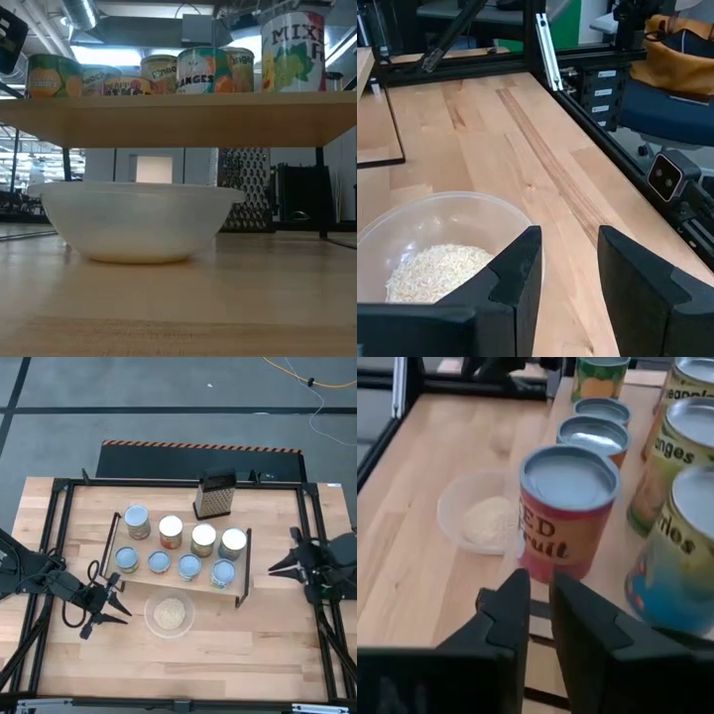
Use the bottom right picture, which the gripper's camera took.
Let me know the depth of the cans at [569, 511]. 19.0 cm from the camera.
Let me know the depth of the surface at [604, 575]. 26.0 cm from the camera.
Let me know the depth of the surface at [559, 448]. 22.3 cm from the camera.
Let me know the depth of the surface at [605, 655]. 6.5 cm from the camera.
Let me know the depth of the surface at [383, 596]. 38.9 cm from the camera.
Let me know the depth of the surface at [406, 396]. 66.7 cm from the camera.
